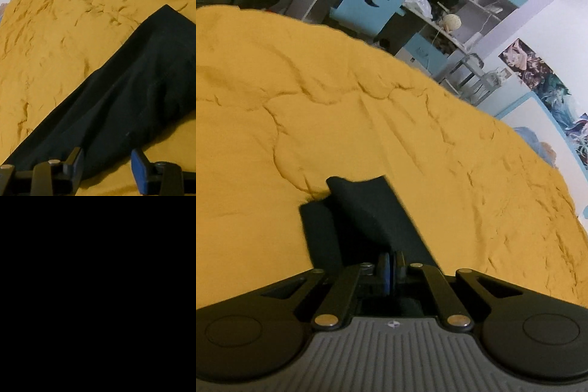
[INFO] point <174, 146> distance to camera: 0.188 m
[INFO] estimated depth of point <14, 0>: 1.450 m
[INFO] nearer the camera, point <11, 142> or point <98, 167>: Point <98, 167>
